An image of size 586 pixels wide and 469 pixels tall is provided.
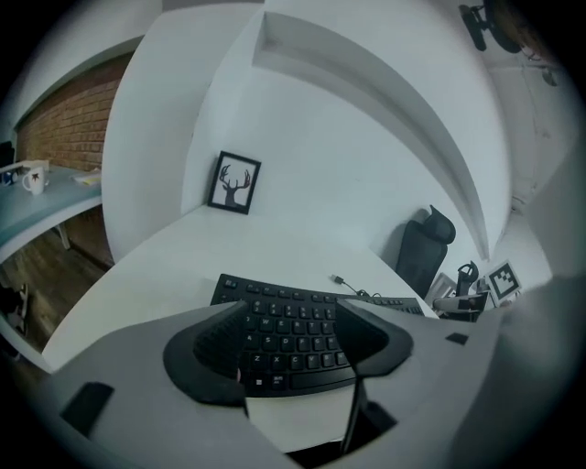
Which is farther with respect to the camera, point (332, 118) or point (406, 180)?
point (406, 180)

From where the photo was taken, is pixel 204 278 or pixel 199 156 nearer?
pixel 204 278

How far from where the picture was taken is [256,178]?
48.0 centimetres

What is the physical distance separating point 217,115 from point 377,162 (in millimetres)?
651

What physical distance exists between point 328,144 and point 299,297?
54.4 centimetres

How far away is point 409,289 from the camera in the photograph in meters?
0.399

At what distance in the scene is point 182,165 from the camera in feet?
0.900

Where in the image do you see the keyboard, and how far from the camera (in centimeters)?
(291, 342), 12.4 centimeters

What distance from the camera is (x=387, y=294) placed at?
32.4 cm

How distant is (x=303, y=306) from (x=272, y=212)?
436 mm

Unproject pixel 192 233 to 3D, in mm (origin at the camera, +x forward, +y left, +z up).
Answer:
(272, 227, 0)

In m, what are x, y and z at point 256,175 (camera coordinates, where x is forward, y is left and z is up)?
(0.475, 0.134, 0.213)

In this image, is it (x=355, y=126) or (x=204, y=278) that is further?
(x=355, y=126)

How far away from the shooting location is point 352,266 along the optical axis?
0.413m

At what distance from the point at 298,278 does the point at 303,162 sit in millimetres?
425

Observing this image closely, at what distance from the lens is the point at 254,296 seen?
147mm

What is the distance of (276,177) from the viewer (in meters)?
0.501

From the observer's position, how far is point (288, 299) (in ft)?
0.563
